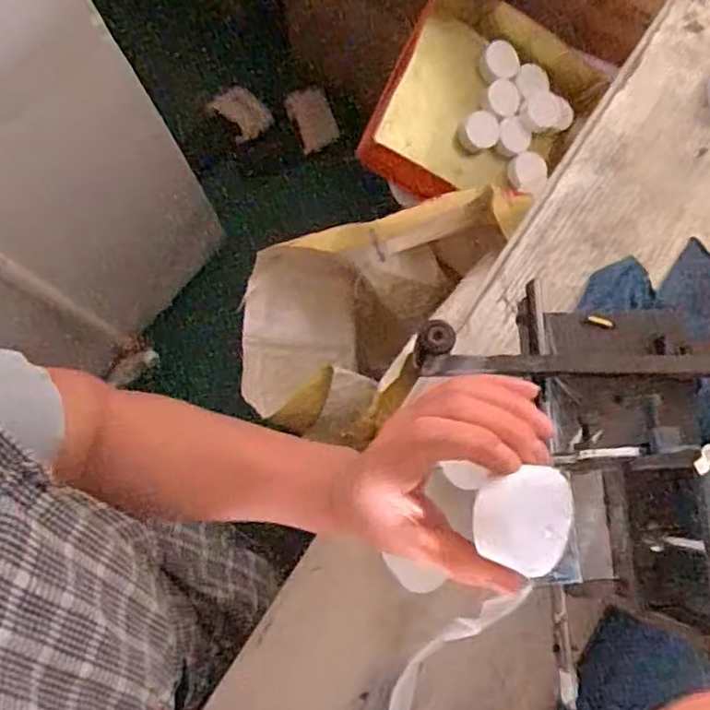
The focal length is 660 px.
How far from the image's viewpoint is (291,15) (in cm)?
113.1

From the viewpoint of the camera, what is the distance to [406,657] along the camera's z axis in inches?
17.51

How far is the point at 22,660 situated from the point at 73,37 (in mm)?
635

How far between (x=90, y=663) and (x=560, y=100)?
2.746 ft

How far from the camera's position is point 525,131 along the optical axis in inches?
34.45

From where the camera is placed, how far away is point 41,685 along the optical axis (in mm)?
274

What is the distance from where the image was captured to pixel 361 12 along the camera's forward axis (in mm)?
1081

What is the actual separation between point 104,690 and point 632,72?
0.574 metres

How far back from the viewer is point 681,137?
53.8 cm

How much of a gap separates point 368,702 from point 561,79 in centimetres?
80.8

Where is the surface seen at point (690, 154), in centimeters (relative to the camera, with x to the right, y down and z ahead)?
(27.2, -16.3, 53.5)

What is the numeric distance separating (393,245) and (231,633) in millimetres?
327

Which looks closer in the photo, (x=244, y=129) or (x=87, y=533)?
(x=87, y=533)

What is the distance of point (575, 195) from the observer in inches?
20.71

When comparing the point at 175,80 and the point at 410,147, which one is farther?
the point at 175,80

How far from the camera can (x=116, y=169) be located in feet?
2.767

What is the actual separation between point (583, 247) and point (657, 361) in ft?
0.475

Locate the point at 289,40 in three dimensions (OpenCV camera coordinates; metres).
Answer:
(-0.116, -0.561, 1.173)

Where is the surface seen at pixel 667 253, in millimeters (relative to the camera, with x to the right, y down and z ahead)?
(245, -80, 517)

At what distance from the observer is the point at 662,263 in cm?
51.5

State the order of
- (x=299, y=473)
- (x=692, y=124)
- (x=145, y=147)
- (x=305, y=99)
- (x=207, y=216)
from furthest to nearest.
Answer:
1. (x=305, y=99)
2. (x=207, y=216)
3. (x=145, y=147)
4. (x=692, y=124)
5. (x=299, y=473)

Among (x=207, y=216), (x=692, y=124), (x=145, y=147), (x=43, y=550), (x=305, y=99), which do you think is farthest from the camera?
(x=305, y=99)
